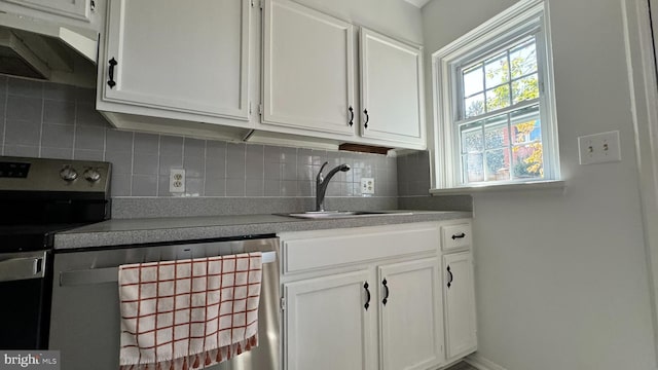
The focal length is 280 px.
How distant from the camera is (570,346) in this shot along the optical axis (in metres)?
1.30

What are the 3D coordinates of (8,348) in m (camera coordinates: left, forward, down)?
(0.82, 0.71, 0.42)

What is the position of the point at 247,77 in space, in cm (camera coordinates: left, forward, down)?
(40, 137, -53)

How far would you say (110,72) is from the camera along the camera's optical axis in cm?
110

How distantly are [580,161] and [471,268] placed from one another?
2.66 feet

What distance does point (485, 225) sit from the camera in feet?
5.49

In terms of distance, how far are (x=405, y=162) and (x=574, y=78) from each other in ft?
3.61

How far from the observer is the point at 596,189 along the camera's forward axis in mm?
1206

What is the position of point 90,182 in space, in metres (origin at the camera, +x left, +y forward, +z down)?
(1.04, 1.21, -0.01)

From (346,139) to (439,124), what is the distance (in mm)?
771

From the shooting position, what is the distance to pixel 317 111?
158cm

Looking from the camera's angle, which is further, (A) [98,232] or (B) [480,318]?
(B) [480,318]

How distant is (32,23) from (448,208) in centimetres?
214

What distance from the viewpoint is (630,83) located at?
3.67 feet

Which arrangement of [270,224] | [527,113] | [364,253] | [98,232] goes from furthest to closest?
[527,113], [364,253], [270,224], [98,232]

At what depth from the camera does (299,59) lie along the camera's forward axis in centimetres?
152

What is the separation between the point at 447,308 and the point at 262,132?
144 cm

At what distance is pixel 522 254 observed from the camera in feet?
4.90

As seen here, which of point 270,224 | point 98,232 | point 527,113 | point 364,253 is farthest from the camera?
point 527,113

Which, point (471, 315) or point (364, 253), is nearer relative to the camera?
point (364, 253)

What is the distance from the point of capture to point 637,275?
3.59 feet

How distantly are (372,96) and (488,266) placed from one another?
127cm

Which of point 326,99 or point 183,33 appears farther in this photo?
point 326,99
